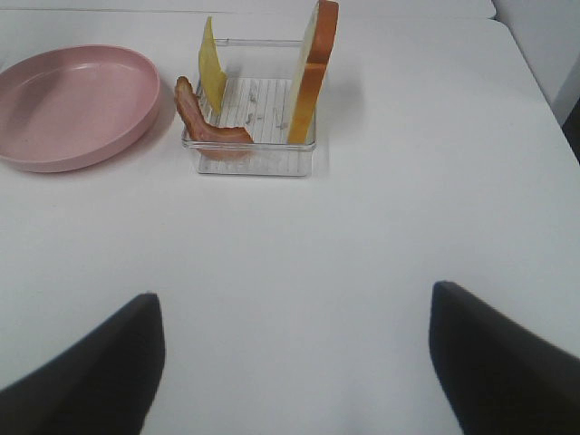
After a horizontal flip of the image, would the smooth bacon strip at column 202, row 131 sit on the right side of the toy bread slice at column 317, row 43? Yes.
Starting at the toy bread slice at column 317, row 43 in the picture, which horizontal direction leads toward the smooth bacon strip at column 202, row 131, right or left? Left.
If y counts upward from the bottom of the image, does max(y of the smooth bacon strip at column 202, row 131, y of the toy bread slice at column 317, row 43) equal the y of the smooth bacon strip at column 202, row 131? No.
